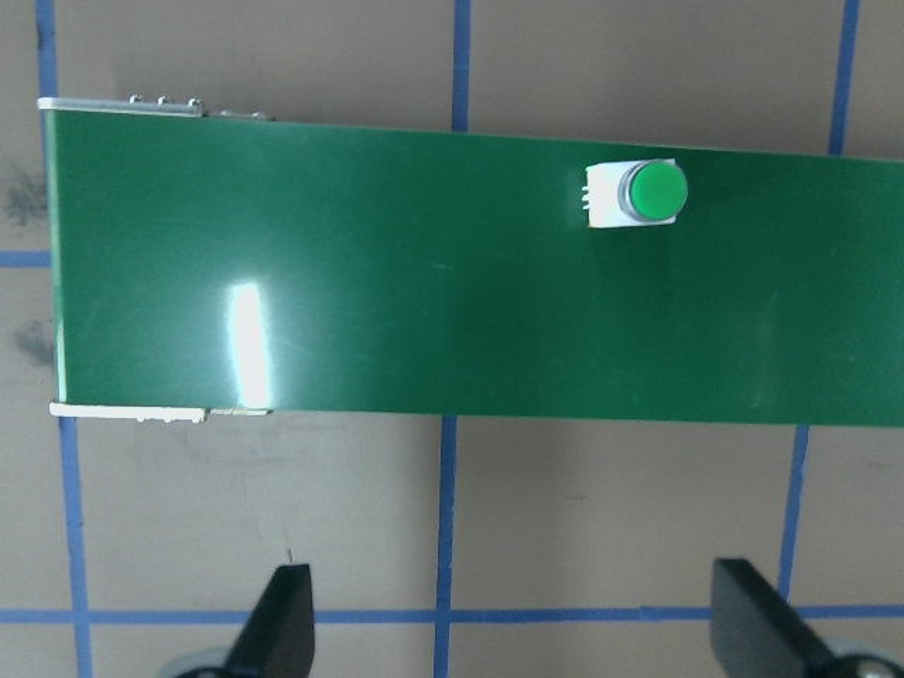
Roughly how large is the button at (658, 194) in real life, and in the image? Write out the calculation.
Physical span ≈ 2.9 cm
Endpoints: (658, 160), (658, 221)
Span in the image = 221 − 160 = 61 px
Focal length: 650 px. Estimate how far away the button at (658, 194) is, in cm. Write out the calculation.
Distance from the camera = focal length × physical span / span in the image = 650 × 2.9 / 61 = 30.9 cm
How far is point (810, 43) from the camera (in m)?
0.412
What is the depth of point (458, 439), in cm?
44.0
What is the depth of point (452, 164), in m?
0.346
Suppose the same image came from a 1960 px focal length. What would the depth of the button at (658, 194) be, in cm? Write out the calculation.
Distance from the camera = focal length × physical span / span in the image = 1960 × 2.9 / 61 = 93.2 cm
